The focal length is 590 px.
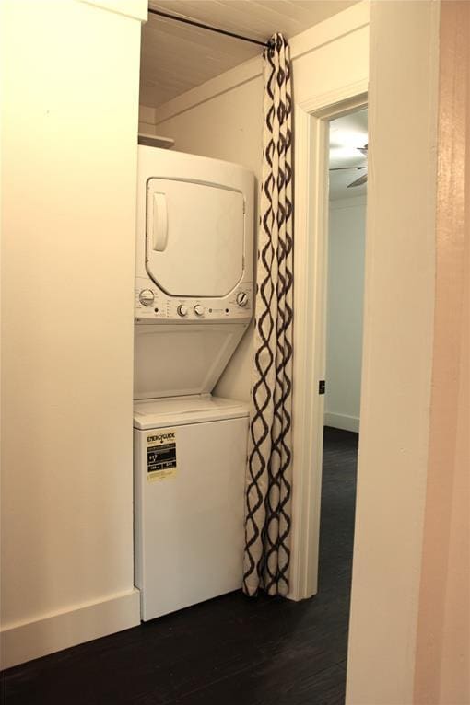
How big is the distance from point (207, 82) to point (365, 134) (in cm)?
146

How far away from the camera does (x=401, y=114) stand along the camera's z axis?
2.88 ft

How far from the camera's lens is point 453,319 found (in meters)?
0.83

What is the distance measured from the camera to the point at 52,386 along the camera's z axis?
7.27 ft

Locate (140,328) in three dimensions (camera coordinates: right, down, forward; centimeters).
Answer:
(-41, -11, 257)

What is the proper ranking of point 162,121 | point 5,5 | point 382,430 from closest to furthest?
point 382,430
point 5,5
point 162,121

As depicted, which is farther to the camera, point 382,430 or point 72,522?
point 72,522

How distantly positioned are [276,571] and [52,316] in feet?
5.05

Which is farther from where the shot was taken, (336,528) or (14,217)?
(336,528)

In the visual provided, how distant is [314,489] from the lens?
2738 millimetres

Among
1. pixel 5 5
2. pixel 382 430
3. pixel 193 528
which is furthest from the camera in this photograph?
pixel 193 528

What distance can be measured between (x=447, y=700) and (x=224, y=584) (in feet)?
6.51

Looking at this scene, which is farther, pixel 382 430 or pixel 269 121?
pixel 269 121

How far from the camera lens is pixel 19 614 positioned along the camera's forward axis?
2201mm

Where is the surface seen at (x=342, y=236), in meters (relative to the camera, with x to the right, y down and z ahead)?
(1.19, -1.29, 6.55)

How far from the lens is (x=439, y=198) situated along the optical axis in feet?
2.72

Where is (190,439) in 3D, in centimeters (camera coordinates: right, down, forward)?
(-20, 38, 259)

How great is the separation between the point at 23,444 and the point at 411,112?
1805mm

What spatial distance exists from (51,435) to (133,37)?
158 cm

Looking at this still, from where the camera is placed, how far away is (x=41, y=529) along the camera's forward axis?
7.32 ft

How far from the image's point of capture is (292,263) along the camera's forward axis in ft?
8.78

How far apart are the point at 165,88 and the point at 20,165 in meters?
1.46

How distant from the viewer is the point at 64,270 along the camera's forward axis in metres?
2.21
